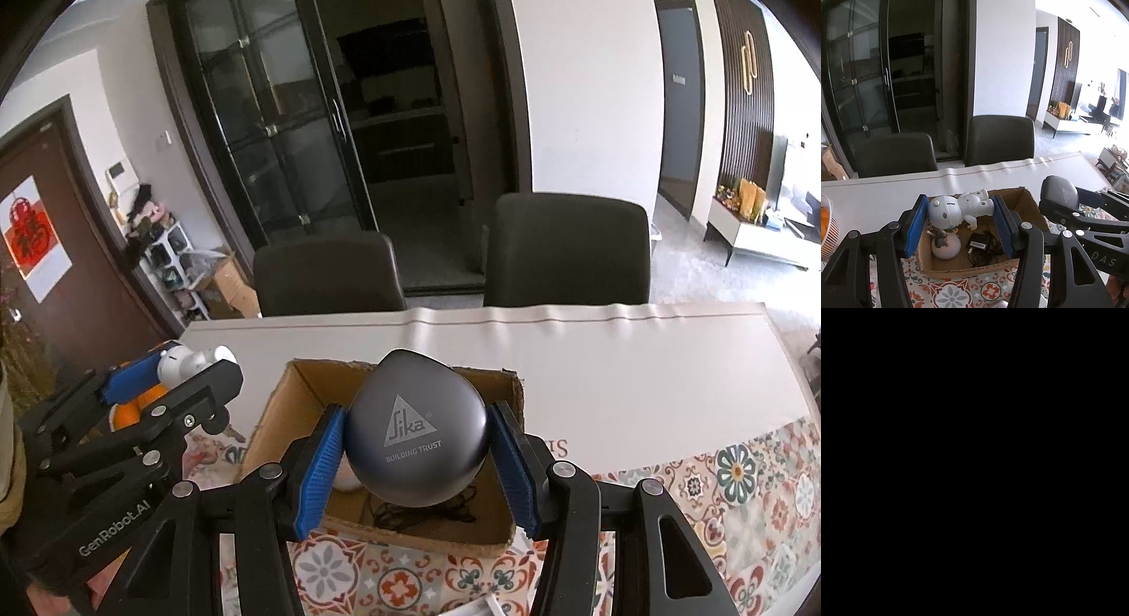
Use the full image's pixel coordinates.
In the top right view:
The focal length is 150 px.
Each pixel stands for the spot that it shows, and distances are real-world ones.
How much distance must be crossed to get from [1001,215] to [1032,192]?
0.452 meters

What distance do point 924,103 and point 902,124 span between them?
0.798 meters

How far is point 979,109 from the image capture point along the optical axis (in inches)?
52.01

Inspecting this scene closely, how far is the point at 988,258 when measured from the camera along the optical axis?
0.285m

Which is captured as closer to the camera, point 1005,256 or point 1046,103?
point 1005,256

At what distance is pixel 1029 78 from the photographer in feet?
4.106

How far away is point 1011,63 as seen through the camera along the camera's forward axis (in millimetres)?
1123

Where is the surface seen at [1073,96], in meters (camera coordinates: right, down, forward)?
(2.098, -1.203, 2.374)

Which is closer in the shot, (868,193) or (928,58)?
(868,193)

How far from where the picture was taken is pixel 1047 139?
237.4 cm

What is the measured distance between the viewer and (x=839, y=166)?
1115 millimetres

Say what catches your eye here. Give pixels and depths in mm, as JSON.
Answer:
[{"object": "table", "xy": [878, 199], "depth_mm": 399}]

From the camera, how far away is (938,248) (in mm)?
273

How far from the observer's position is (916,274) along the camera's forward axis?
0.787 ft

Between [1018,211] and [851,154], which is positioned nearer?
[1018,211]

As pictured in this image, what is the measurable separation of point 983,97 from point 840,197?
128.0 cm

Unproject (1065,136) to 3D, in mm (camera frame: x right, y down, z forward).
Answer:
(1875, -370, 2572)

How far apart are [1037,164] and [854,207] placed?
2.479 feet
